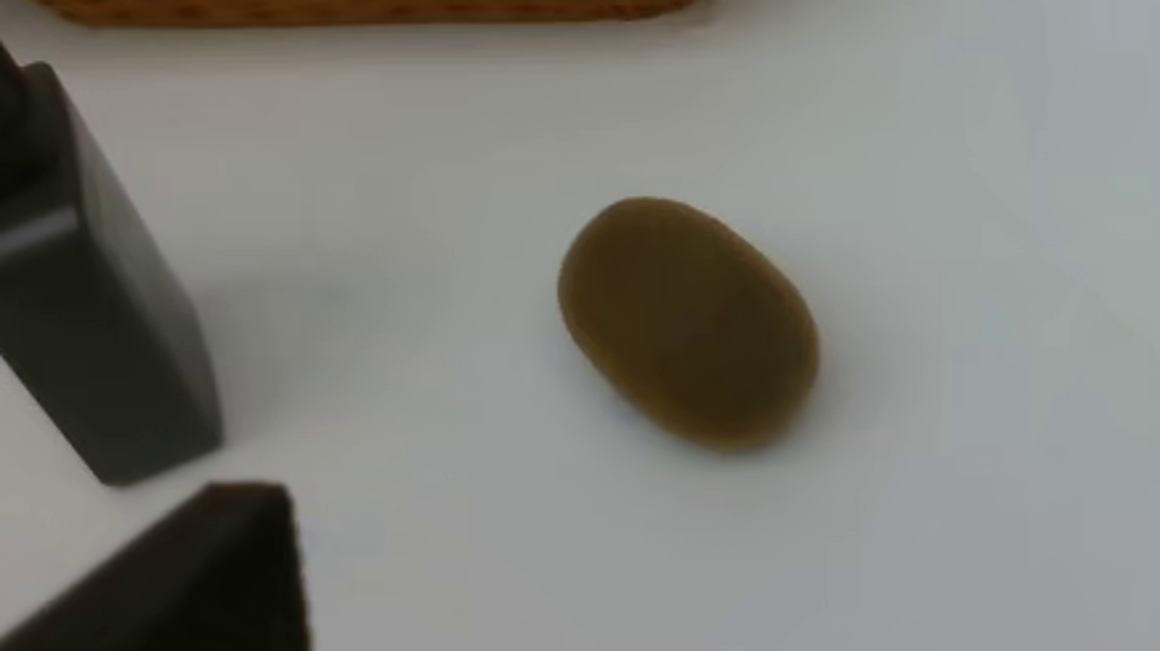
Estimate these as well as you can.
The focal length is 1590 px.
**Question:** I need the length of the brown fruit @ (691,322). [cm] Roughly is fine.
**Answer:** about 8 cm

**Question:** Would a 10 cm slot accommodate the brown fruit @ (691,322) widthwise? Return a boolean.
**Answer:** true

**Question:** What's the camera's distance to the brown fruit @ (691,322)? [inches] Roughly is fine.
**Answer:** about 17 in

